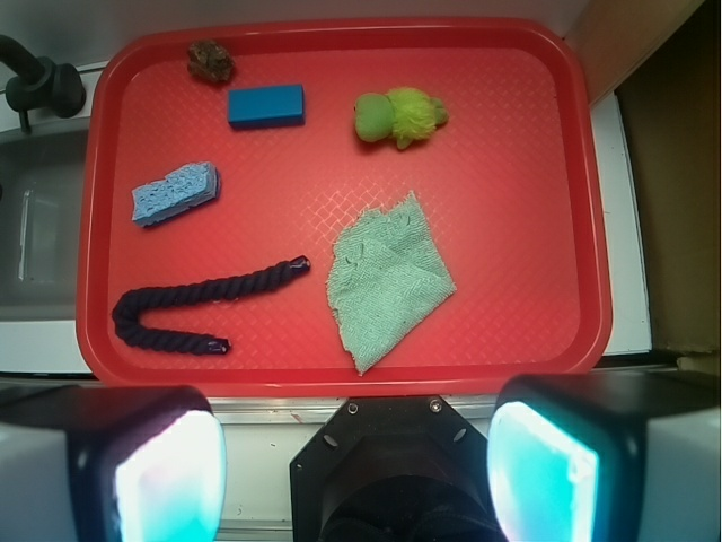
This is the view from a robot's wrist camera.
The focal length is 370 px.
Q1. Work out how far the red tray at (519,136) is from the camera's viewpoint. Measure in millimeters. No need to be exact.
A1. Along the camera's viewing axis, the red tray at (519,136) is 297 millimeters out.

Q2. Estimate the camera's range to the pale green cloth at (385,277). Measure in millimeters. No need to be exact.
A2. The pale green cloth at (385,277) has a depth from the camera of 281 millimeters.

Q3. Tell me the distance from the viewpoint to the green plush toy at (397,116). Measure in millimeters. No need to be exact.
A3. The green plush toy at (397,116) sits 273 millimeters from the camera.

Q4. How far into the scene is the periwinkle sponge at (176,194), counting from the camera? Measure in millimeters. No need to be exact.
A4. The camera is separated from the periwinkle sponge at (176,194) by 282 millimeters.

Q5. I want to know how far the blue block at (265,106) is from the camera. Measure in millimeters. No need to be exact.
A5. The camera's distance to the blue block at (265,106) comes out to 292 millimeters.

Q6. If you measured straight from the green plush toy at (397,116) to the periwinkle sponge at (176,194) with a ruler, what would you get? Measure in millimeters. No need to be exact.
A6. Between the green plush toy at (397,116) and the periwinkle sponge at (176,194), the distance is 178 millimeters.

Q7. What's the distance to point (61,355) from the camera position? Measure in millimeters. No need to be exact.
A7. The camera sees point (61,355) at a depth of 302 millimeters.

Q8. I'm wondering how far the pale green cloth at (385,277) is from the blue block at (265,106). Measure in millimeters. No need to be exact.
A8. The pale green cloth at (385,277) lies at a distance from the blue block at (265,106) of about 165 millimeters.

